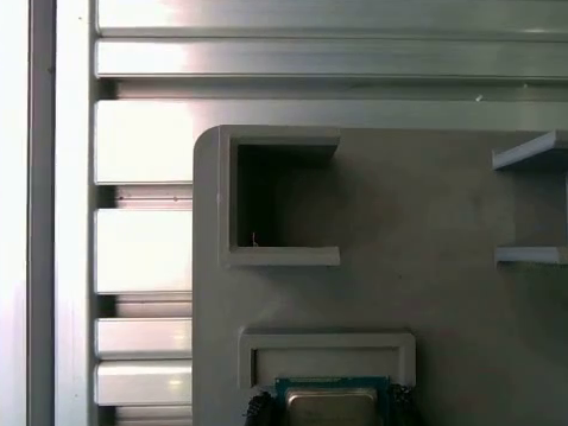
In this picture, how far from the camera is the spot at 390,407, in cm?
About 14.3 centimetres.
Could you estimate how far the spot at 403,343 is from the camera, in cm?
About 15.2 centimetres.
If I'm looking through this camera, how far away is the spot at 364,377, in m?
About 0.153 metres.
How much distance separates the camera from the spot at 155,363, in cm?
About 17.0 centimetres.
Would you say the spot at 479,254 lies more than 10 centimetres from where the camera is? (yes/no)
Yes.
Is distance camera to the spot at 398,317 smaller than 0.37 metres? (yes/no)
Yes.
